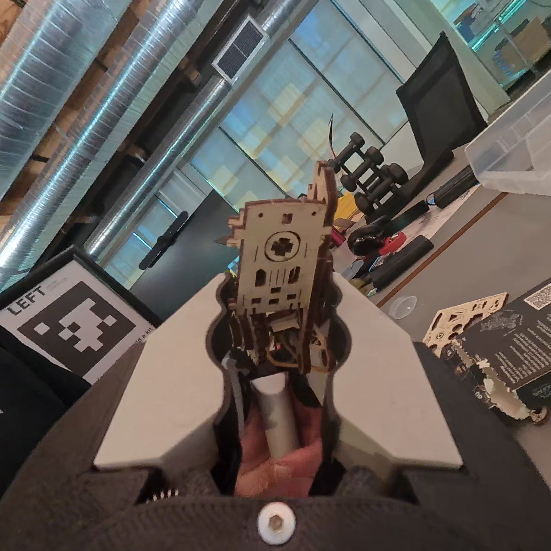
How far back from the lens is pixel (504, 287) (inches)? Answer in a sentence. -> Pixel (504, 287) has a depth from the camera of 13.8 inches.
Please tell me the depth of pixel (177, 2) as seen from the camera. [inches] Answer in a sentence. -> From the lens, pixel (177, 2) is about 111.7 inches away.
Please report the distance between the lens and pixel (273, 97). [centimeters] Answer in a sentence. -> From the lens, pixel (273, 97) is about 490.2 centimeters away.
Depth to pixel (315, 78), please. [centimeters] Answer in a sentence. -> Pixel (315, 78) sits 480.6 centimeters from the camera.
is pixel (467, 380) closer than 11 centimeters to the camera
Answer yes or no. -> No.
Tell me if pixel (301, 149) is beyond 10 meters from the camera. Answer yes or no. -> No.
